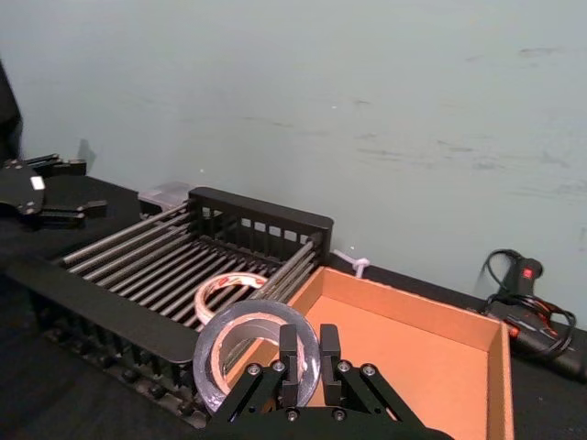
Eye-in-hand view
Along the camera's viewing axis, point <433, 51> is 394 millimeters out.
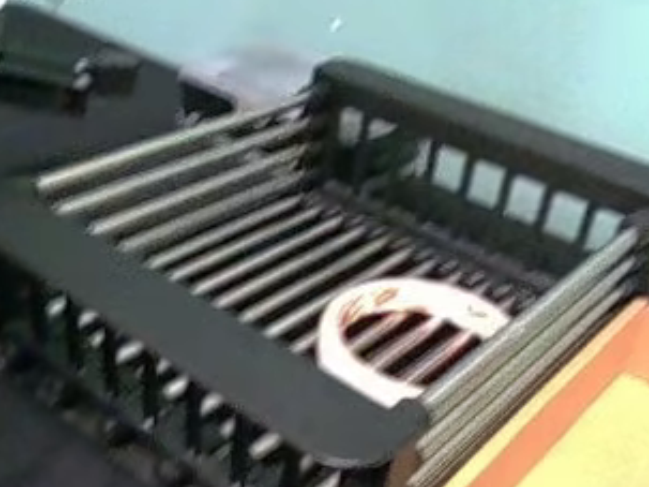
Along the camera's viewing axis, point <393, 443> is 215 millimeters out.
